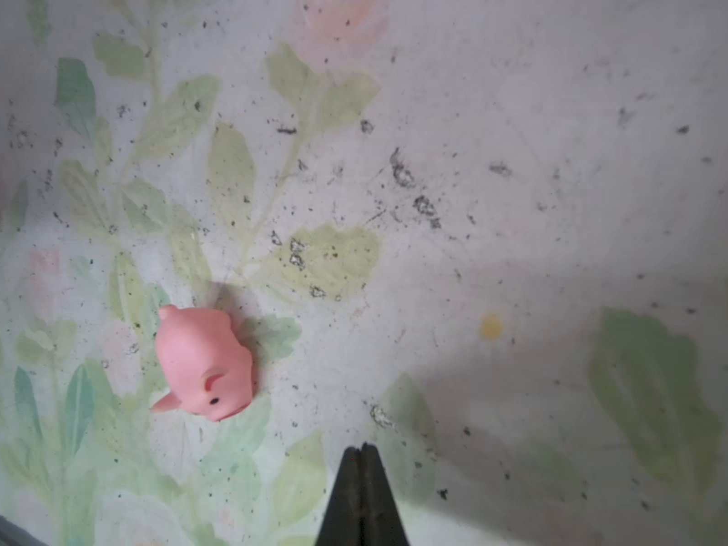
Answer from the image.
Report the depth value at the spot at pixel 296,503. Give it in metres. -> 0.127 metres.
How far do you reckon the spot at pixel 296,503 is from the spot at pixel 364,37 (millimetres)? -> They're about 178 millimetres apart.
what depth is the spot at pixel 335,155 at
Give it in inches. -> Estimated at 4.9 inches.
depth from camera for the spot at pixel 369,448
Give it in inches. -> Maybe 3.5 inches.
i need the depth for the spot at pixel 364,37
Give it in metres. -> Maybe 0.120 metres.
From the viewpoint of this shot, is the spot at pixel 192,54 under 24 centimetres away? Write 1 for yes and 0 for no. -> 1
